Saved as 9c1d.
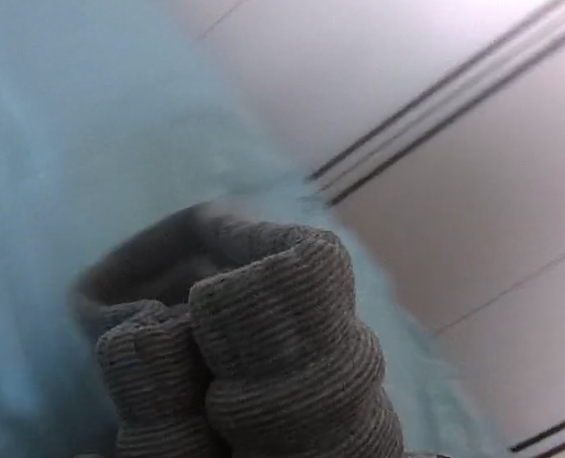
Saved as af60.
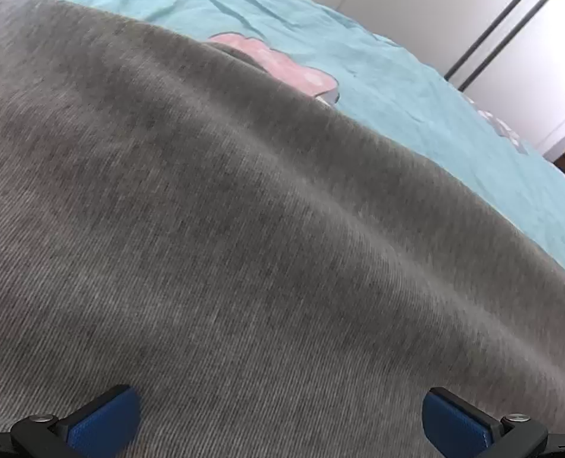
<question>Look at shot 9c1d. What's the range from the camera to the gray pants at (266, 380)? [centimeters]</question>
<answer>Approx. 9.2 cm</answer>
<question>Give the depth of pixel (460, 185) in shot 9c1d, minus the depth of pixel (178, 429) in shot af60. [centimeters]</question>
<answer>116.9 cm</answer>
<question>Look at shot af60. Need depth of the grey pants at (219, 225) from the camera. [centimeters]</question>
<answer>Approx. 17.1 cm</answer>
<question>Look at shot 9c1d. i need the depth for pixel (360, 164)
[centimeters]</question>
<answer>Approx. 134.2 cm</answer>
